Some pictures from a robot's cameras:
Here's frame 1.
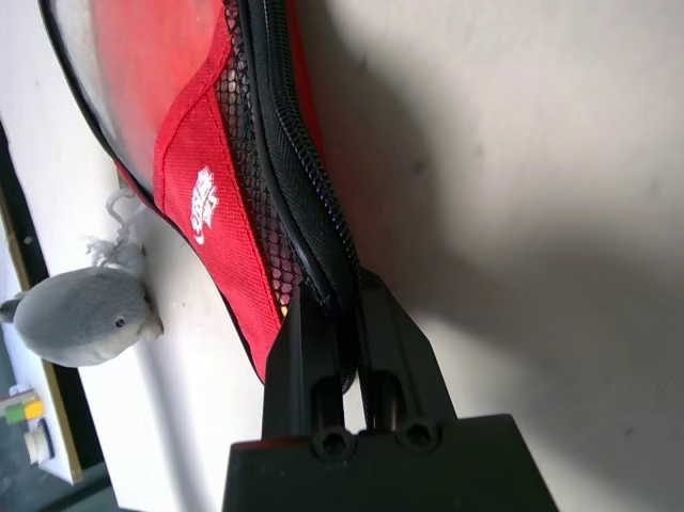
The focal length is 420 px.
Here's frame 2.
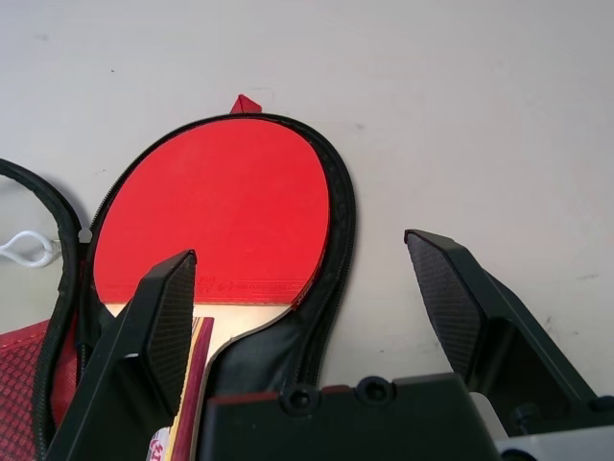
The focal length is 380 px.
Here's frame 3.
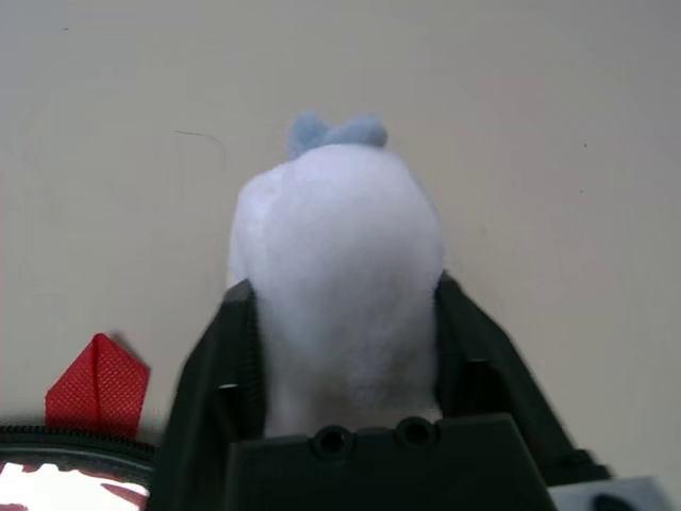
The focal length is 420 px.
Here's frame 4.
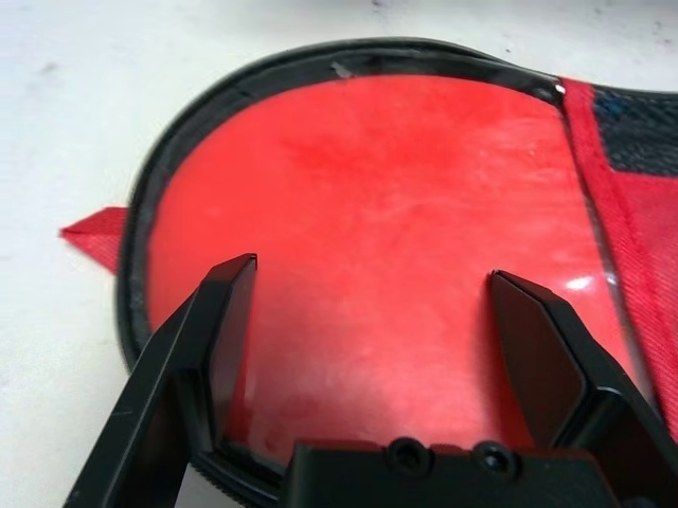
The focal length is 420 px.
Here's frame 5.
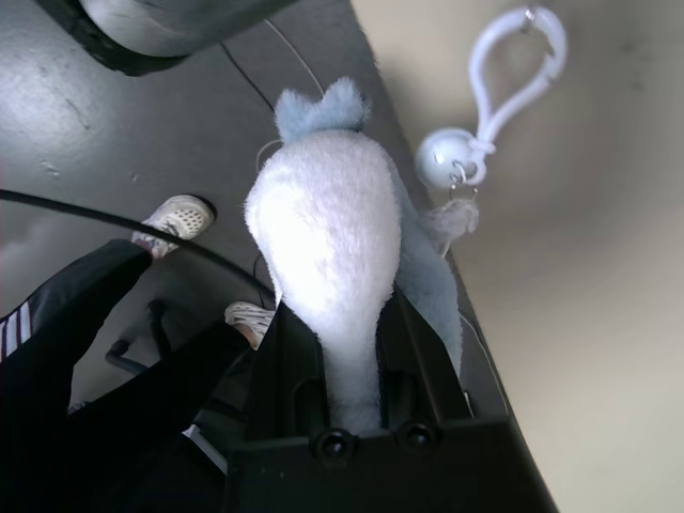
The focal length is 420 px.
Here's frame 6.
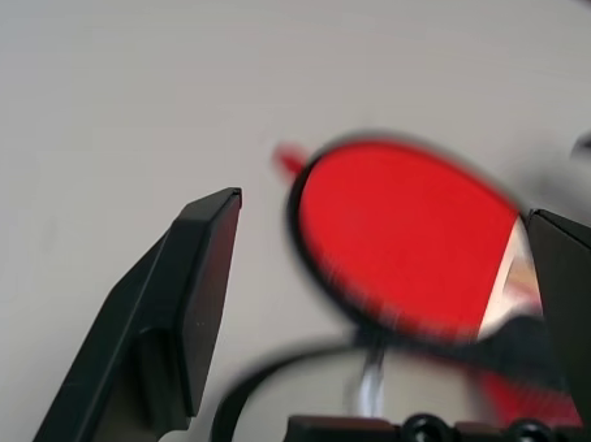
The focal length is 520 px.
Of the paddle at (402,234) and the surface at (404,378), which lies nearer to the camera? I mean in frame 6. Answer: surface at (404,378)
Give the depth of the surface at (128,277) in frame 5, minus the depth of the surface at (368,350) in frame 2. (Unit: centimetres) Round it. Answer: 67
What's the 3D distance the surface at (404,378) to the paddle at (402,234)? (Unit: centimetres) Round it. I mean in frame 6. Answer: 10
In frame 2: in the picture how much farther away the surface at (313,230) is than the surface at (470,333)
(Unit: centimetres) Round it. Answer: 13
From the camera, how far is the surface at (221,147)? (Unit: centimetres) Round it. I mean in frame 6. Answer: 36
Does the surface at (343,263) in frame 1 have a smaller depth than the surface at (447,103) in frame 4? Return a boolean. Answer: true
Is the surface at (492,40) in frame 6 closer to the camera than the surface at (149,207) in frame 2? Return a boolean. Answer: false
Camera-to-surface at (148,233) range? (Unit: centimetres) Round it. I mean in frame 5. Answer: 99
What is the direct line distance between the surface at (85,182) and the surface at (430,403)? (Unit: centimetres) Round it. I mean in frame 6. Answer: 24
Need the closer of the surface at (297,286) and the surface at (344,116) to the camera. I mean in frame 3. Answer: surface at (297,286)
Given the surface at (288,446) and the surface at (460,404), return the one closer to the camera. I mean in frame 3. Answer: surface at (288,446)
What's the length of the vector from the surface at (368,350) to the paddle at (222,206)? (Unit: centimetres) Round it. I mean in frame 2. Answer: 12
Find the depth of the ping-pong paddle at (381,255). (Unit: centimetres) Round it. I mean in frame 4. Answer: 13
